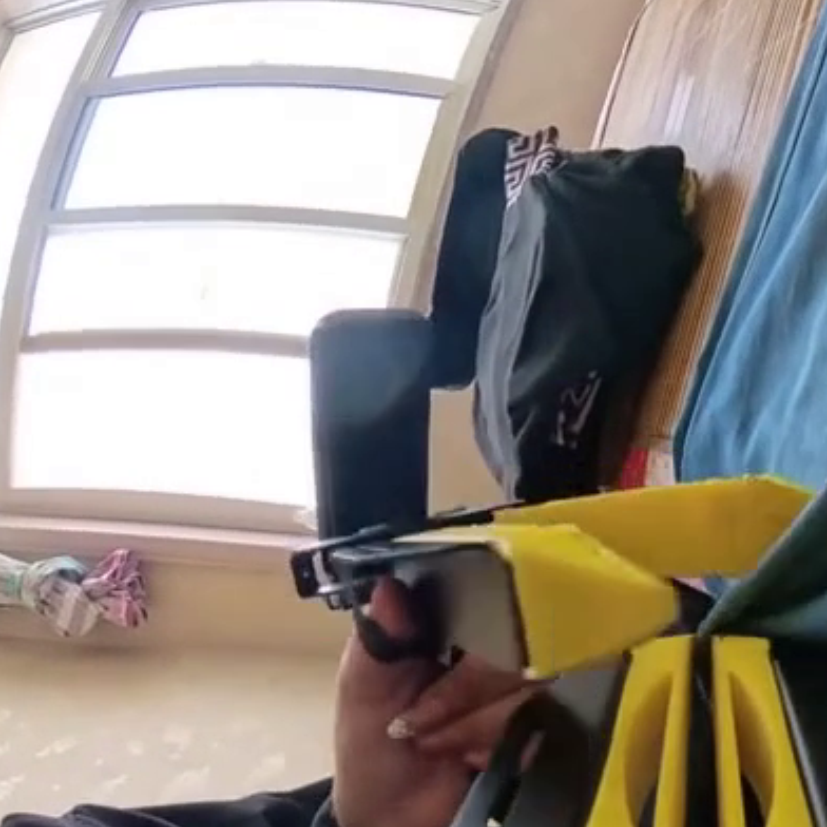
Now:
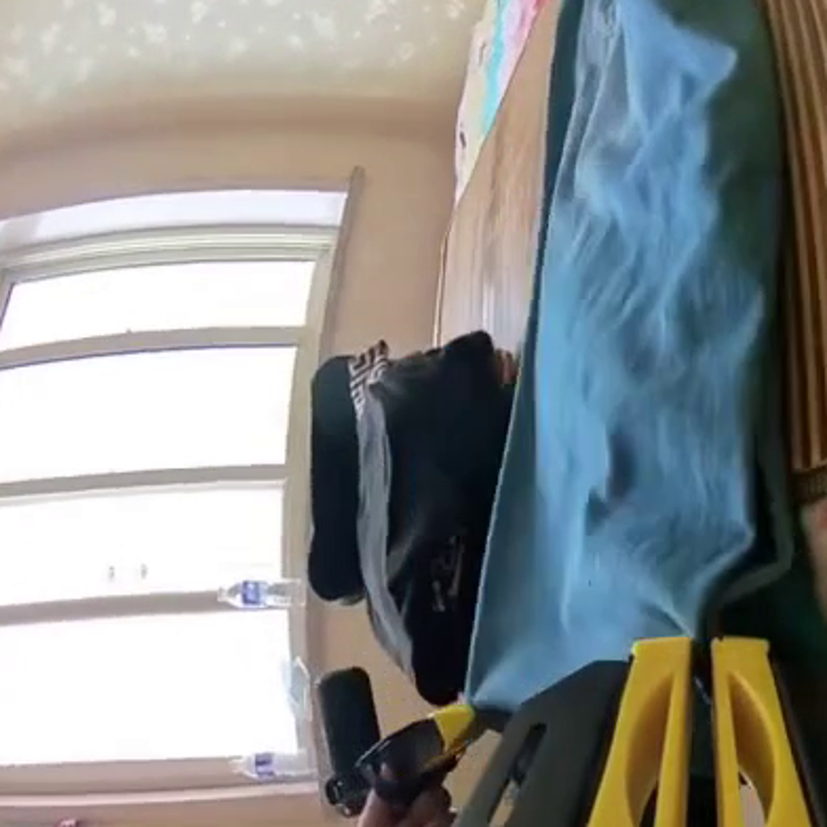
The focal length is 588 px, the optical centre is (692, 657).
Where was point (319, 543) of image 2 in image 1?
[435, 321]
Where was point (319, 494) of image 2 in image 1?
[444, 269]
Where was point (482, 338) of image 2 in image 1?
[674, 156]
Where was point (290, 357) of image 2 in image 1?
[433, 109]
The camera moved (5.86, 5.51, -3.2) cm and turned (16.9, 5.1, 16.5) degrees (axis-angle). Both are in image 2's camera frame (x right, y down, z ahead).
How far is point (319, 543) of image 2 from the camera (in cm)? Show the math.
In image 1: (435, 321)
Lens distortion: too large to triangulate
Depth by eye ~ 76.6 cm
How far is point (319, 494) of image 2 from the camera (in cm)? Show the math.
In image 1: (444, 269)
Lens distortion: too large to triangulate
Depth by eye ~ 74.3 cm
